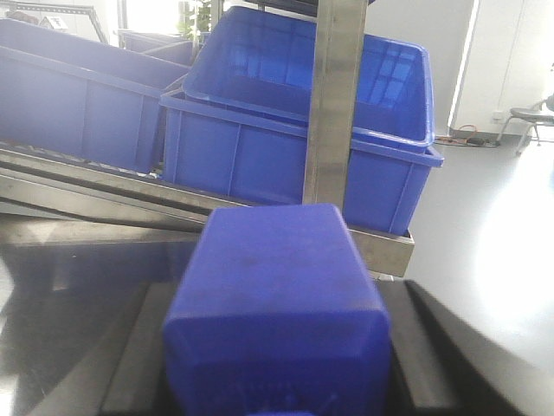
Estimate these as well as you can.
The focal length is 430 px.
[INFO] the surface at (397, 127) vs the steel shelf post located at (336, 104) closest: steel shelf post located at (336, 104)
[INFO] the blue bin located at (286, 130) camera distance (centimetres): 68.3
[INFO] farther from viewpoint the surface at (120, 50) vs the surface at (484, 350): surface at (120, 50)
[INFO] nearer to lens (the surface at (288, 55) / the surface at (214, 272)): surface at (214, 272)
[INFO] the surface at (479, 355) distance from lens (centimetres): 7.5
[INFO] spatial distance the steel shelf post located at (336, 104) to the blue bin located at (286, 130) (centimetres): 11.1
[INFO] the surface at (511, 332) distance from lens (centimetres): 153.8
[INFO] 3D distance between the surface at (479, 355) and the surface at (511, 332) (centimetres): 172.9
